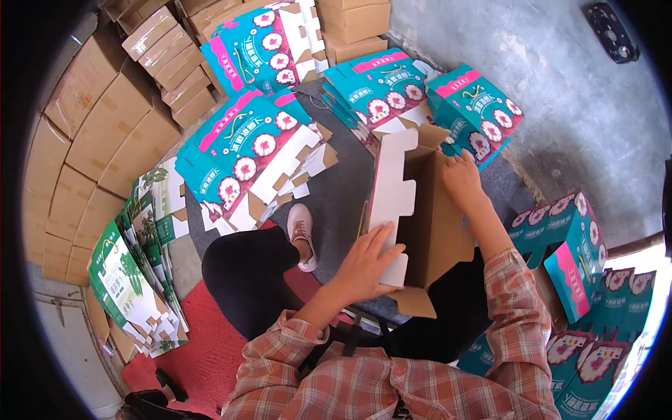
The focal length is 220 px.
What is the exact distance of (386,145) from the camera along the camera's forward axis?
1.520 feet

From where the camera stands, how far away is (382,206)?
425 millimetres

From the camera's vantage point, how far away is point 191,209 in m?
0.817

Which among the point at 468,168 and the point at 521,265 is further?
the point at 468,168

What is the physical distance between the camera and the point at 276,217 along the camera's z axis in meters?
0.823

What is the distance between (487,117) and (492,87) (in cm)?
25.3

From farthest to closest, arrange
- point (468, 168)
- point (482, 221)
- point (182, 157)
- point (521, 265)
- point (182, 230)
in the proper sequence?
point (182, 230) > point (182, 157) > point (468, 168) > point (482, 221) > point (521, 265)

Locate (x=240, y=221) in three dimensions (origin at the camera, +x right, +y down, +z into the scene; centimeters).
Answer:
(-40.9, 4.6, 72.1)

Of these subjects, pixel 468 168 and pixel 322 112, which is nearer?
pixel 468 168

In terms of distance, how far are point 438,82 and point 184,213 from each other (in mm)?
1264

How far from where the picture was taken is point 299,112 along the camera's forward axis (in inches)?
33.34

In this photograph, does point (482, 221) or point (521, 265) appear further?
point (482, 221)

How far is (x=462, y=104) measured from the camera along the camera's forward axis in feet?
2.159

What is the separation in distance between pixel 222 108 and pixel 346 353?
1016 mm

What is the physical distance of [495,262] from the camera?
0.278 meters

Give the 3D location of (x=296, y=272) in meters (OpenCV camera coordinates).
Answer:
(-0.191, 0.223, 0.711)

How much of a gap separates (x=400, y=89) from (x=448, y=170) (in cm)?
70.5

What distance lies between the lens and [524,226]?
70.4 cm

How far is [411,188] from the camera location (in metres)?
0.391

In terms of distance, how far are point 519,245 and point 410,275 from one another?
0.543 meters

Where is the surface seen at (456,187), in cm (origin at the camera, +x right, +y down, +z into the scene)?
(18.6, -3.8, 35.3)

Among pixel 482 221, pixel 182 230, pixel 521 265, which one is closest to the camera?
pixel 521 265

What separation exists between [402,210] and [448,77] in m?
0.716
